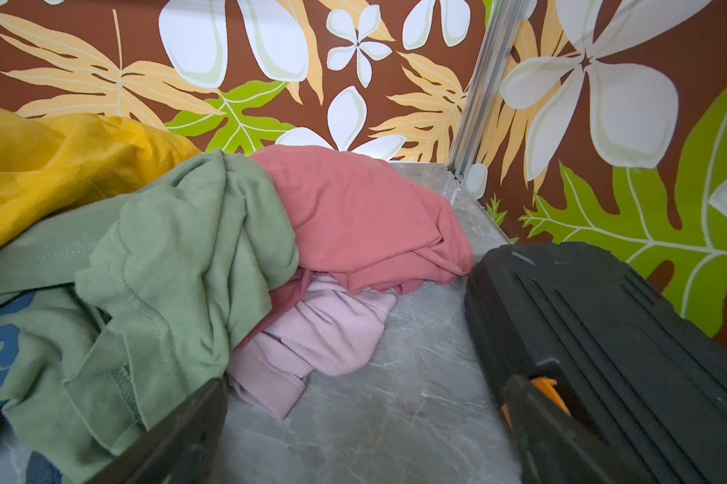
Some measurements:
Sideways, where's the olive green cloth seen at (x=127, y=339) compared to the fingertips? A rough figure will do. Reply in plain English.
For the olive green cloth seen at (x=127, y=339): 13 cm left.
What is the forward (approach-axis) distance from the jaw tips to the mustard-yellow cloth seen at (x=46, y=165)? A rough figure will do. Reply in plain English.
Something like 13 cm.
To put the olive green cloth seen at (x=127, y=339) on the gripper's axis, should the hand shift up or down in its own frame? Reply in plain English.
In the gripper frame, pointing straight at the olive green cloth seen at (x=127, y=339) requires the gripper to move down.
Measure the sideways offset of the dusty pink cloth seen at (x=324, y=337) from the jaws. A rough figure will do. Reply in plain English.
About 3 cm left.
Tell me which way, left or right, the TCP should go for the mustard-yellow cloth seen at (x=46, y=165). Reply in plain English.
It's left for the mustard-yellow cloth seen at (x=46, y=165).
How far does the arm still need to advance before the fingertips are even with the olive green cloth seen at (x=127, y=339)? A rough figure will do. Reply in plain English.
5 cm.
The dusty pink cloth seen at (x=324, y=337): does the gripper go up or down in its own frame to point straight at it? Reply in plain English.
In the tool frame, pointing straight at the dusty pink cloth seen at (x=324, y=337) requires the gripper to move down.
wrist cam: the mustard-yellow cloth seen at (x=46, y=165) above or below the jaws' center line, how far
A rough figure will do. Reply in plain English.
Go 4 cm up.
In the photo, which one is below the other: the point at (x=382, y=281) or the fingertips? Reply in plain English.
In the photo, the fingertips are below the point at (x=382, y=281).
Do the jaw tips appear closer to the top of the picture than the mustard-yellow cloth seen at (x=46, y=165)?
No.
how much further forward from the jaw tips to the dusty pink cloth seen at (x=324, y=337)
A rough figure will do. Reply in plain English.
The dusty pink cloth seen at (x=324, y=337) is 9 cm ahead.
